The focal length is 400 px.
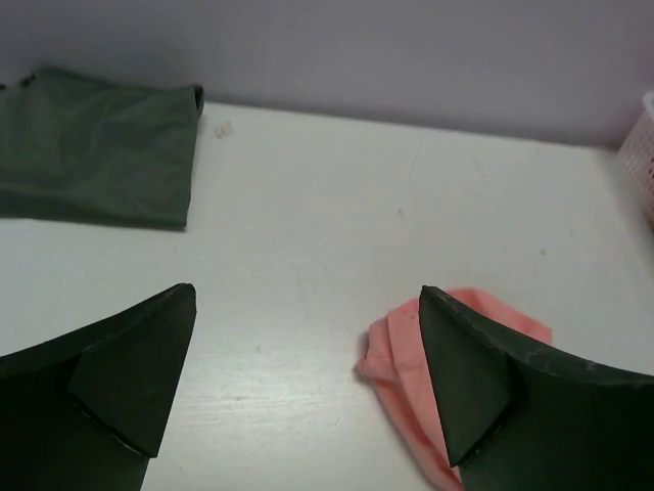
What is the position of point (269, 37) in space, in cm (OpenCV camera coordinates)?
(-6.2, -26.4, 49.6)

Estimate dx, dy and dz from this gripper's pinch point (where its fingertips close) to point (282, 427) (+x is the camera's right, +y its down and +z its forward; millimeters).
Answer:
(-29, 151, 229)

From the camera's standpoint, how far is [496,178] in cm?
60.4

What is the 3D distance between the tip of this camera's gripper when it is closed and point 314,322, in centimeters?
29.4

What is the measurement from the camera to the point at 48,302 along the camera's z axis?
395 mm

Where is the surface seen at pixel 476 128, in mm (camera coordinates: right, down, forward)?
(257, -197, 651)

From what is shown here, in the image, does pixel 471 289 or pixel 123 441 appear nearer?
pixel 123 441

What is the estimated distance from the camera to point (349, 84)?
56.4 cm

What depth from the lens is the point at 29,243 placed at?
42.0cm

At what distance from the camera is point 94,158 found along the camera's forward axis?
0.450 metres

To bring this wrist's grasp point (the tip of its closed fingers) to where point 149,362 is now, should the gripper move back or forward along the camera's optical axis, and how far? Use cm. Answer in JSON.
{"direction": "back", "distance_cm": 3.8}

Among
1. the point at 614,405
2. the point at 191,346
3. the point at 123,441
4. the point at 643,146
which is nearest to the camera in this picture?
the point at 614,405

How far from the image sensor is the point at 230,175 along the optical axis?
1.689 ft

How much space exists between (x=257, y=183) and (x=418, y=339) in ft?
0.912

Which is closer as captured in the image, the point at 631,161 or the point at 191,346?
the point at 191,346

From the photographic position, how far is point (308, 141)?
1.868 feet

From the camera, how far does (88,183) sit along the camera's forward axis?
437 mm

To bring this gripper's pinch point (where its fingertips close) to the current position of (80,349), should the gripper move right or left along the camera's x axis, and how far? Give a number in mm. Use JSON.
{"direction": "left", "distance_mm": 46}

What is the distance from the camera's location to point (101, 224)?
446 millimetres

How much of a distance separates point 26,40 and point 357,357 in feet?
1.768

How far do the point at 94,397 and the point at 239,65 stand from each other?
1.715 ft

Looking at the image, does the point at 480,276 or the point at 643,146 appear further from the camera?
the point at 643,146

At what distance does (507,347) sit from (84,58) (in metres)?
0.596

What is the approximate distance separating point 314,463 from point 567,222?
0.492 metres

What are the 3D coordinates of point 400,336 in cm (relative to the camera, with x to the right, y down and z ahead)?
(7.8, 8.3, 38.6)

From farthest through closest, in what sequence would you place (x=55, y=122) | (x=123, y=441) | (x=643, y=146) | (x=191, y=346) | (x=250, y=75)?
(x=643, y=146) → (x=250, y=75) → (x=55, y=122) → (x=191, y=346) → (x=123, y=441)

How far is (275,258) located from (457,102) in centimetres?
37.5
